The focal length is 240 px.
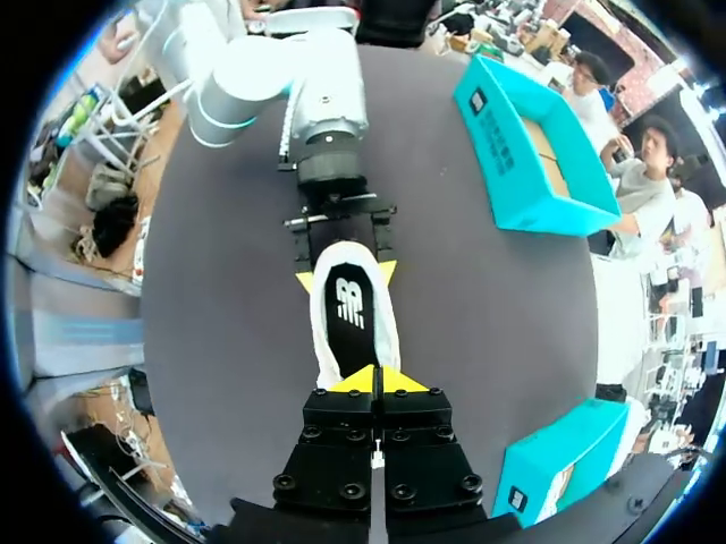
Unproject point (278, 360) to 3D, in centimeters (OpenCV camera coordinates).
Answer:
(-13.7, 11.3, 29.4)

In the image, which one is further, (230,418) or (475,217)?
(475,217)

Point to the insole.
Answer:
(349, 304)

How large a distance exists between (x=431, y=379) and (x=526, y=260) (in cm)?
27.8

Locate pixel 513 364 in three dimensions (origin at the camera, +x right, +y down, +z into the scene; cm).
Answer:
(23.3, 14.8, 34.9)

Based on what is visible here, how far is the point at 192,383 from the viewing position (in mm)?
260

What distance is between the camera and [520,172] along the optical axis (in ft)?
0.980

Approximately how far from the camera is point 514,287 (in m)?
0.371

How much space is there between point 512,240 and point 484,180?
125 mm

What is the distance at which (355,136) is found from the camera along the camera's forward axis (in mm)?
244

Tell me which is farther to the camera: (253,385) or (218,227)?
(218,227)

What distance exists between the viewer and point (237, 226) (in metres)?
0.313

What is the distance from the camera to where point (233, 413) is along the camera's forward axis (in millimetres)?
266

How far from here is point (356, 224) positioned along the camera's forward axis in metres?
0.342

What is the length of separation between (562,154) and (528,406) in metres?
0.614

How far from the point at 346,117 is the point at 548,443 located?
60.5 centimetres

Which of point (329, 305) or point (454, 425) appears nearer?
point (329, 305)

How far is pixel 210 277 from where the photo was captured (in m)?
0.294
